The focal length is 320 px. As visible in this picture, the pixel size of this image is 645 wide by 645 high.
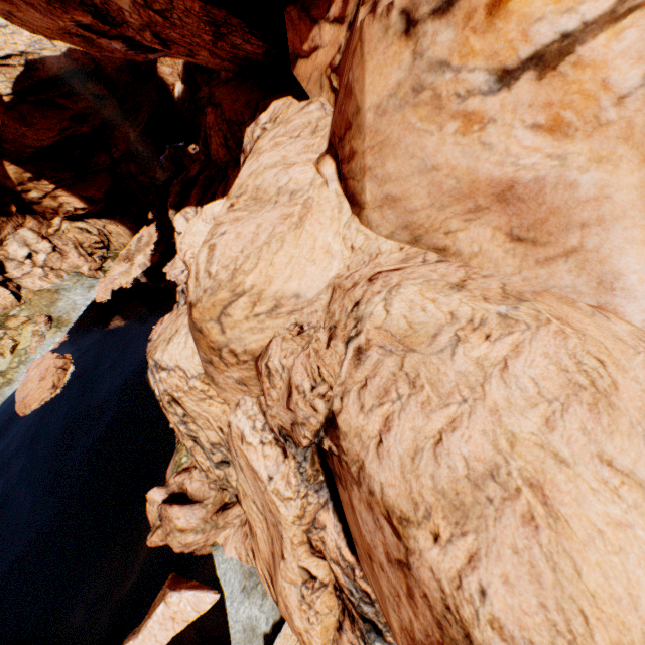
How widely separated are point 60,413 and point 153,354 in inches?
632

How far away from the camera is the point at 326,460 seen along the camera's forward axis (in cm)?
656

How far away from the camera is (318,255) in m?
5.96

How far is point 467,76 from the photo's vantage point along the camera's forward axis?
4.15 metres

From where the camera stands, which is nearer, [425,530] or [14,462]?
[425,530]

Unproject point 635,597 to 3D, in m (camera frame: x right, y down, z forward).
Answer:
(2.21, 1.94, 2.28)

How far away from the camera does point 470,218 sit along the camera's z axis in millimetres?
4824

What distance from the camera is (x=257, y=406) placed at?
23.0 ft

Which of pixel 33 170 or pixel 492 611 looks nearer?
pixel 492 611

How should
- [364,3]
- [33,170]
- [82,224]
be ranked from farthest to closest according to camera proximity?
1. [82,224]
2. [33,170]
3. [364,3]

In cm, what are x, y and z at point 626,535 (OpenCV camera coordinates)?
(231, 162, 246)

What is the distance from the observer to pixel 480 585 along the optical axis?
2555mm

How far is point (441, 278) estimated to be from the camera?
4555 mm

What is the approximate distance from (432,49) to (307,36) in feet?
20.6

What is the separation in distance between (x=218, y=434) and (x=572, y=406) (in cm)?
776

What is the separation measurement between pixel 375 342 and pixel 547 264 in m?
2.58

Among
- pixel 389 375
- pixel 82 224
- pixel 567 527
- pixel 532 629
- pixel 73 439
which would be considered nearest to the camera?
pixel 532 629

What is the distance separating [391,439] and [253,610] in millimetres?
9726

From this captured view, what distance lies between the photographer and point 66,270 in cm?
2977

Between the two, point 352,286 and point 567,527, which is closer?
point 567,527

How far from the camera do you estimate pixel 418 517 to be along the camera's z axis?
2982 millimetres

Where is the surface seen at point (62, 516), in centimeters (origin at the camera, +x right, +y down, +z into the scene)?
(-1145, 856, 1423)

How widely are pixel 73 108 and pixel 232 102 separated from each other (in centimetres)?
2207
